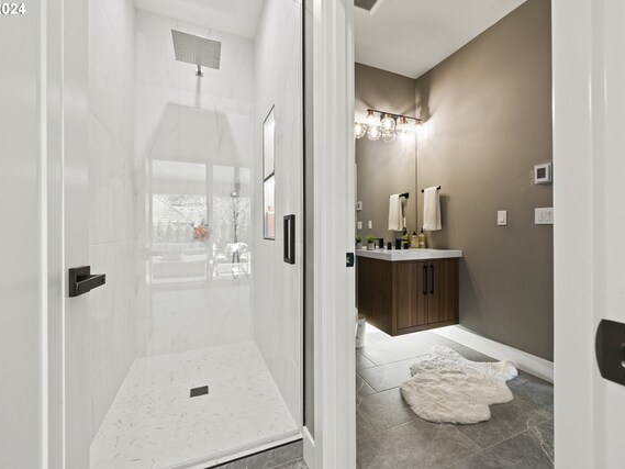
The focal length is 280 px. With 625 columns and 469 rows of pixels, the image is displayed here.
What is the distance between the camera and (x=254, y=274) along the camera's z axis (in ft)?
7.67

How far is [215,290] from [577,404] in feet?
7.58

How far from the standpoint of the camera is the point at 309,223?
1.27 metres

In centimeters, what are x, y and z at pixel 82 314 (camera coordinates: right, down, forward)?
(-56, 20, 73)

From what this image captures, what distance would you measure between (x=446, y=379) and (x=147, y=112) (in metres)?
2.85

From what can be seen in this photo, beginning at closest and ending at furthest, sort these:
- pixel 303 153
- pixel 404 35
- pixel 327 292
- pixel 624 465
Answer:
pixel 624 465, pixel 327 292, pixel 303 153, pixel 404 35

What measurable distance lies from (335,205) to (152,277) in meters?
1.75

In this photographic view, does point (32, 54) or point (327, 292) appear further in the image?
point (327, 292)

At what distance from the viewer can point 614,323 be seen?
26 centimetres

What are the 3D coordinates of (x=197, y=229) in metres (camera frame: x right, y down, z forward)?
(-0.90, -0.04, 2.28)

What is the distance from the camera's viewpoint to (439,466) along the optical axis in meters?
1.24

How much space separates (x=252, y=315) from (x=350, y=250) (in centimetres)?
154

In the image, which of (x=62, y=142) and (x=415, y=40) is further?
(x=415, y=40)

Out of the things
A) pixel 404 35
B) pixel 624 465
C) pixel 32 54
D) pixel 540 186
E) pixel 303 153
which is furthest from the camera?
pixel 404 35

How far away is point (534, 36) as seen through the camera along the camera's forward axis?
2.00 m

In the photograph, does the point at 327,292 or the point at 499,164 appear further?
the point at 499,164

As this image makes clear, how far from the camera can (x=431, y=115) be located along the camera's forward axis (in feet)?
9.69

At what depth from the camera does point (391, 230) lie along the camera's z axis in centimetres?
312

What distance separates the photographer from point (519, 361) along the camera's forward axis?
6.87 ft

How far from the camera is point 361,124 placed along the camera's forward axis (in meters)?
2.94

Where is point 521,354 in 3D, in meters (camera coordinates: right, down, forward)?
(1.61, 0.92, 2.09)

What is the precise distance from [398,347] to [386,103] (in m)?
2.51

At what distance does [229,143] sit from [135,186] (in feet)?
2.43
